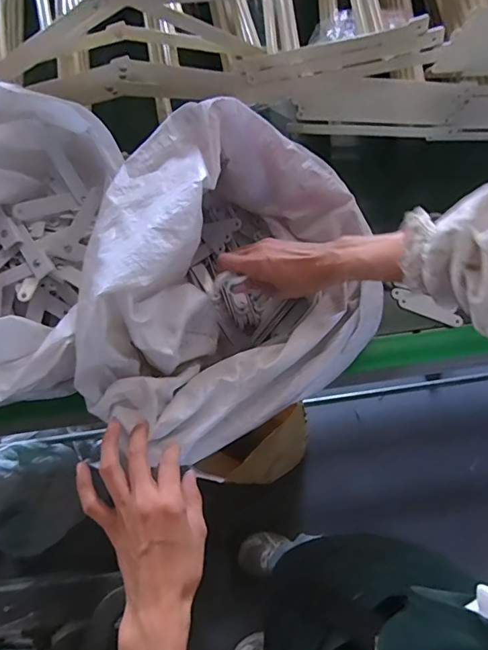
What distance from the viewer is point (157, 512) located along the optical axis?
357 millimetres

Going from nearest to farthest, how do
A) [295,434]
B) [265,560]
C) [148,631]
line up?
[148,631] → [295,434] → [265,560]

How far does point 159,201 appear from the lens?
46.7cm

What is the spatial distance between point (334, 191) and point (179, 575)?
429 millimetres

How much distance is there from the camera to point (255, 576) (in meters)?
1.206

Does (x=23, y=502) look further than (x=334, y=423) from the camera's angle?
No

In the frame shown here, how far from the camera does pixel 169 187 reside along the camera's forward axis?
0.482 metres

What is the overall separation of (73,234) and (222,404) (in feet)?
0.876

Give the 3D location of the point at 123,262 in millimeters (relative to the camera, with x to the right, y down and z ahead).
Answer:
(-109, -56, 416)

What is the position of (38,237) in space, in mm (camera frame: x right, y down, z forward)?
(-241, -103, 541)

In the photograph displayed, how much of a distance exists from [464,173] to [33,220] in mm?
687

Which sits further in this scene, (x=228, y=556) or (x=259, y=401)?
(x=228, y=556)

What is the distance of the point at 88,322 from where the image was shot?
1.373 feet

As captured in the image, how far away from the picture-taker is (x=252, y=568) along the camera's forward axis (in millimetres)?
1206

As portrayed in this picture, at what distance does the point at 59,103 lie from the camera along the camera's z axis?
51.3cm

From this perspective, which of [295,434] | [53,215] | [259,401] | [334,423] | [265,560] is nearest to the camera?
[259,401]

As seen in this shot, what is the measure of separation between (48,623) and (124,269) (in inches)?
40.08

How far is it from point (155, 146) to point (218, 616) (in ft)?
4.055

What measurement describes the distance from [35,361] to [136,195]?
19.5 centimetres

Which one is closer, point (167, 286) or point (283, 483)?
point (167, 286)

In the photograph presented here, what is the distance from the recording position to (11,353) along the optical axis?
1.462 feet

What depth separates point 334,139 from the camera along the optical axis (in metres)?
0.769

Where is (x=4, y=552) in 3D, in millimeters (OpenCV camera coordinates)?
(-626, 595, 1184)
